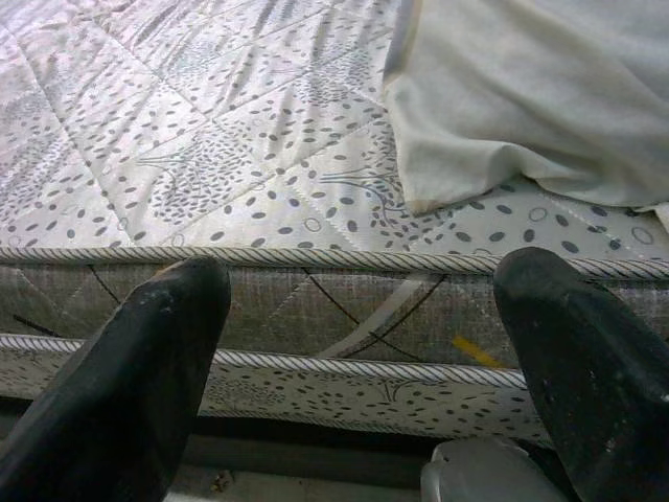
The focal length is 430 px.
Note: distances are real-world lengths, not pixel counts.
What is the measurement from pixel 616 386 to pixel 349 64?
36.1cm

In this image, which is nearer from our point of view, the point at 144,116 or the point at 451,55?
the point at 451,55

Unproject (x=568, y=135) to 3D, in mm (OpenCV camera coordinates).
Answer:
(115, -58, 212)

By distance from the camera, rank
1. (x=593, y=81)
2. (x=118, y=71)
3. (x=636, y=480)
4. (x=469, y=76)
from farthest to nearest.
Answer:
1. (x=118, y=71)
2. (x=469, y=76)
3. (x=593, y=81)
4. (x=636, y=480)

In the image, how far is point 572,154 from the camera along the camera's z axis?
8.62 inches

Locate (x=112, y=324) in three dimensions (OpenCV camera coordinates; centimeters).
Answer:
(-3.5, 1.2, 6.7)

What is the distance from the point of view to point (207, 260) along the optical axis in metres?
0.10

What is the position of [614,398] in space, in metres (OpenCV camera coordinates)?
(0.039, 0.021, 0.060)

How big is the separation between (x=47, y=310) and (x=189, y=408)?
0.868 feet

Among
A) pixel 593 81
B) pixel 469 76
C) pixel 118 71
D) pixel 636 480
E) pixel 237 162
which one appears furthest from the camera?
pixel 118 71

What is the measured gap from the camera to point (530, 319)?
8.4cm

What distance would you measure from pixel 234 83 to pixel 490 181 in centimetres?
24.7

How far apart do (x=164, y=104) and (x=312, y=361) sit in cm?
26.6

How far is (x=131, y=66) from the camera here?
0.44m

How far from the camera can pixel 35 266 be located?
0.899ft

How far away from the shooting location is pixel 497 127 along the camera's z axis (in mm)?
230

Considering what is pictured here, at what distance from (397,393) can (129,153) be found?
10.60 inches

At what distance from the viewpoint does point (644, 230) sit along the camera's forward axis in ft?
0.71

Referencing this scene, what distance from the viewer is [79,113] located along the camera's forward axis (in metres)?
0.39

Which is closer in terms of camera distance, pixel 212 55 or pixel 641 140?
pixel 641 140

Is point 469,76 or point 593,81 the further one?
point 469,76

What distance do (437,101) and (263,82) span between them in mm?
187

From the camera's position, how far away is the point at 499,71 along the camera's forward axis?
21.5 centimetres
